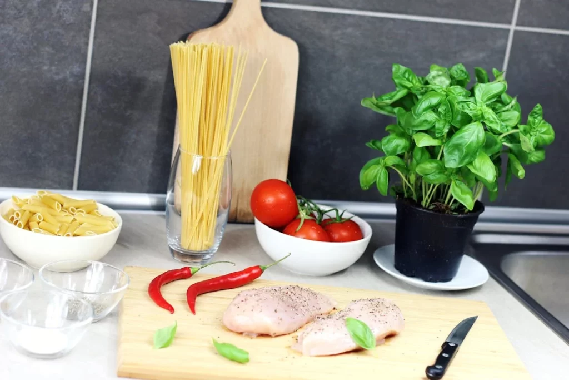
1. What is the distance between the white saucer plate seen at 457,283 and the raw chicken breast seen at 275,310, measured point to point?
0.28 m
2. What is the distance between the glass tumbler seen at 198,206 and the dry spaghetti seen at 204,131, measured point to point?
0.09 m
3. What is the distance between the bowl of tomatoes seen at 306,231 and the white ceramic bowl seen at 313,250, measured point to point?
0.03 m
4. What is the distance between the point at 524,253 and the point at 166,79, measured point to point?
0.56 m
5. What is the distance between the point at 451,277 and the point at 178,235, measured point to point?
0.34 m
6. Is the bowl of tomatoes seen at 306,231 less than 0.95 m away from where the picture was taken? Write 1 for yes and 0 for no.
0
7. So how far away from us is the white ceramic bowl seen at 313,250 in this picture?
1.22 m
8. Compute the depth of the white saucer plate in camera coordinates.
1.26 m
